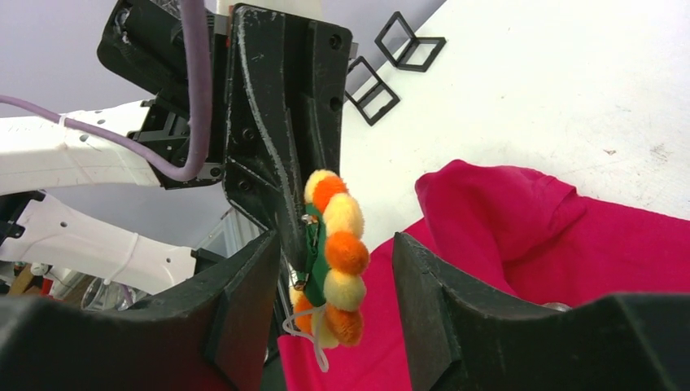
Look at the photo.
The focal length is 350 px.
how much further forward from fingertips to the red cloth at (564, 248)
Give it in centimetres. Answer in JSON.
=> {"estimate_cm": 9.6}
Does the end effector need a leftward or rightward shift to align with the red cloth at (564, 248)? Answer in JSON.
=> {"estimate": "right"}
